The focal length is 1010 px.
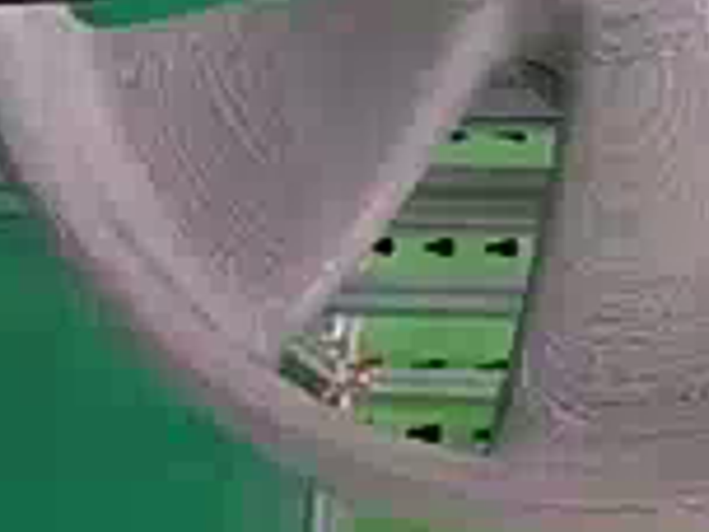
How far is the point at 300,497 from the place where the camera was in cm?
74.0

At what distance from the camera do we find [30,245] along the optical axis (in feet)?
1.53

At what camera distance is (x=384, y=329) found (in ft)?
2.65

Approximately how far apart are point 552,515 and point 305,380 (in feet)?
1.84

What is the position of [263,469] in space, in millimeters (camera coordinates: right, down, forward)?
(-57, 134, 684)

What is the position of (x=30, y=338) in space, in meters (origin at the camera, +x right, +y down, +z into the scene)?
(-0.131, 0.032, 0.464)

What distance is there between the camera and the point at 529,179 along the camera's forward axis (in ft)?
1.20

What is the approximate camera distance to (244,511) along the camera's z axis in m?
0.65

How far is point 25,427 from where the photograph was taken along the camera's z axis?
45.7 cm

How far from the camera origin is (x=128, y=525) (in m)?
0.53

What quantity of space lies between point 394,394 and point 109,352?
0.965 ft

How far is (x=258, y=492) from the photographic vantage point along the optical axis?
67.2 centimetres

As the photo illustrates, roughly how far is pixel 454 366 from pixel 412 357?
0.111ft

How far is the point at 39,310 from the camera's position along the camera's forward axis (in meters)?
0.47

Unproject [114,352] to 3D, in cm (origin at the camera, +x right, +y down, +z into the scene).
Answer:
(-11.2, 4.3, 52.4)
